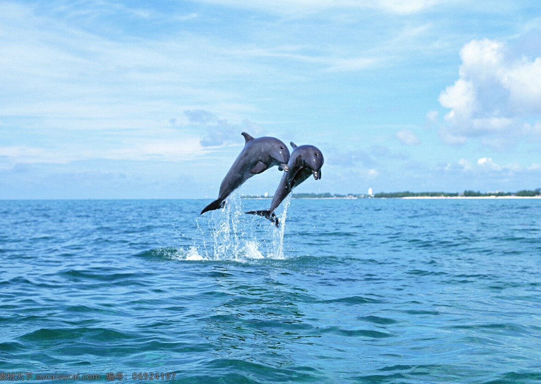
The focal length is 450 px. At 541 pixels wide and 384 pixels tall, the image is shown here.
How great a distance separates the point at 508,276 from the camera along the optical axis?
13782mm

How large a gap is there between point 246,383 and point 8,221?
46929mm

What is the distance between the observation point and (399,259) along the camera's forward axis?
17.8 meters

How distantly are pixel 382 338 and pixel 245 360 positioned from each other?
2652mm

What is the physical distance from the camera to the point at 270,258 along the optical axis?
17159mm

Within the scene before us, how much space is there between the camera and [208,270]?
14.7 m

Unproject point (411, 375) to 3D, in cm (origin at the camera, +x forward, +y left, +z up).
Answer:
(640, -199, -259)

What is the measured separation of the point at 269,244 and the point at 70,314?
14.1m

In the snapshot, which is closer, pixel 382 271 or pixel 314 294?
pixel 314 294

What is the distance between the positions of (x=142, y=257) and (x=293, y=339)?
1149cm

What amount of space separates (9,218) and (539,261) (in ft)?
172

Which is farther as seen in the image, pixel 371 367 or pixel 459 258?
pixel 459 258

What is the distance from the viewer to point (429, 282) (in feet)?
43.0

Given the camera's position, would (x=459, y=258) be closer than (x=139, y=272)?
No

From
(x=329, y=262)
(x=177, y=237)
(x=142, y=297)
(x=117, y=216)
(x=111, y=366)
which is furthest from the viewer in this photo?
(x=117, y=216)

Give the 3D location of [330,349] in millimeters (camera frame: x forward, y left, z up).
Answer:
(7435, -983, -2584)

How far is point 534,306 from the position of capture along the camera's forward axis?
10263 mm

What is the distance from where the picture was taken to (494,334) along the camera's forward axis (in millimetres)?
8312

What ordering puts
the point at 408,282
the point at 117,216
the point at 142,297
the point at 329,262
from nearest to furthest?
the point at 142,297 < the point at 408,282 < the point at 329,262 < the point at 117,216

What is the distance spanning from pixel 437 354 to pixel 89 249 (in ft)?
56.8

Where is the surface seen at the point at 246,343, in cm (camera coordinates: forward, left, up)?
(765, 40, -256)

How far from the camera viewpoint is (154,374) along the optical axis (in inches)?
250

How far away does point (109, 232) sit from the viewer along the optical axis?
30423mm
